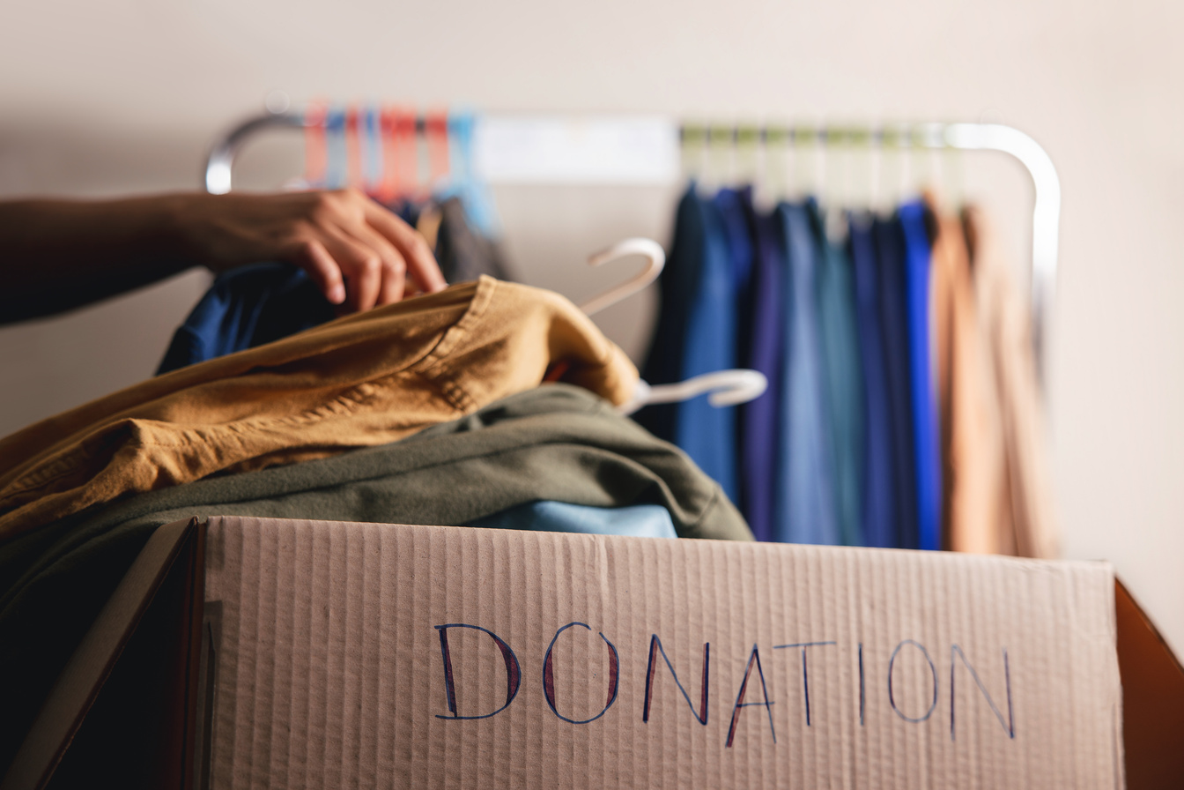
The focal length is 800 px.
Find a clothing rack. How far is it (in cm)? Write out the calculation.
Pixel: (695, 133)
Opposite edges: (222, 138), (1056, 192)
Span in the image = √((1056 - 222)² + (192 - 138)²) = 836 px
Physical span ≈ 111.1 cm
Depth = focal length × physical span / span in the image = 800 × 111.1 / 836 = 106.3 cm
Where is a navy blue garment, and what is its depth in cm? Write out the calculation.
Pixel: (921, 376)
Opposite edges: (914, 200), (931, 548)
Span in the image = √((931 - 914)² + (548 - 200)²) = 348 px
Physical span ≈ 41.0 cm
Depth = focal length × physical span / span in the image = 800 × 41.0 / 348 = 94.3 cm
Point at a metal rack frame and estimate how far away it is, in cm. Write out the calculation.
Pixel: (814, 135)
Opposite edges: (233, 130), (1056, 194)
Span in the image = √((1056 - 233)² + (194 - 130)²) = 825 px
Physical span ≈ 108.8 cm
Depth = focal length × physical span / span in the image = 800 × 108.8 / 825 = 105.5 cm
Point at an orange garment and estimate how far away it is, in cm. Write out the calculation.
Pixel: (965, 402)
Opposite edges: (929, 196), (983, 551)
Span in the image = √((983 - 929)² + (551 - 196)²) = 359 px
Physical span ≈ 41.6 cm
Depth = focal length × physical span / span in the image = 800 × 41.6 / 359 = 92.7 cm
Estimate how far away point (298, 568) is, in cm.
43.0
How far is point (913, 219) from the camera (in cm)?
102.7
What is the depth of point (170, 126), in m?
1.238
